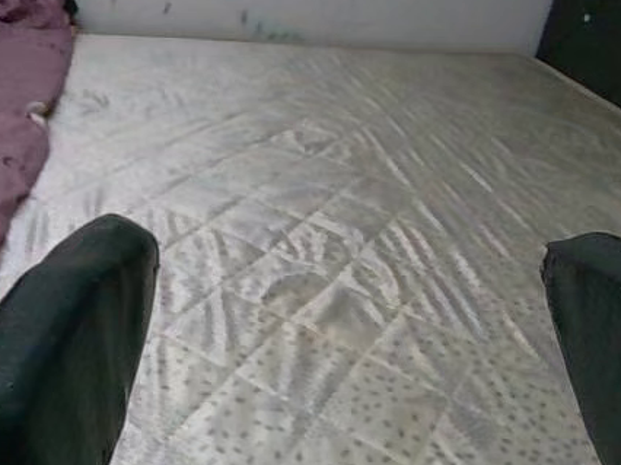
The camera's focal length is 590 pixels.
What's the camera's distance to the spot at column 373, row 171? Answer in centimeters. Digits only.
97.5
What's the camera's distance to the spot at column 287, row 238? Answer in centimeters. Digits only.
78.4
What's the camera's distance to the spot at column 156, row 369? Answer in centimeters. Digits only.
57.2
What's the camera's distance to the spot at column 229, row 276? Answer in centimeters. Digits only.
70.2
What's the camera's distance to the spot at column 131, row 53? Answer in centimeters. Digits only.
126.7
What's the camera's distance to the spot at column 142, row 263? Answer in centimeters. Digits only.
8.8
